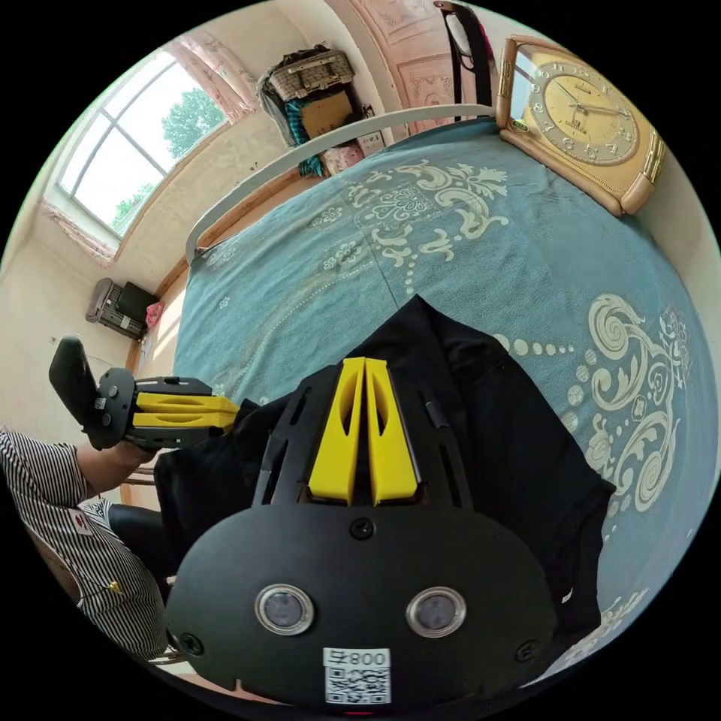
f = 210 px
Input: Does the bed @ 481,248 sit beyond the 0.4 m mark from the camera? (yes/no)
Output: No
Input: For the surface at 487,394 and the surface at 295,233, which is farther from the camera? Answer in a sentence.
Output: The surface at 295,233 is the more distant one.
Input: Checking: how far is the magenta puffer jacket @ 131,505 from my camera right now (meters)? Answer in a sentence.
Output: I can't answer that: there isn't a magenta puffer jacket in the photo.
Input: Please determine how far apart the surface at 493,481 and the surface at 447,222 are. I need it in meters. Answer in a sentence.
Output: The distance is about 0.323 m.
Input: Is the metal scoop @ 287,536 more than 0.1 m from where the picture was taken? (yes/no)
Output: The camera can't see the metal scoop from here.
Input: Is there a black t-shirt in this image? (yes/no)
Output: Yes
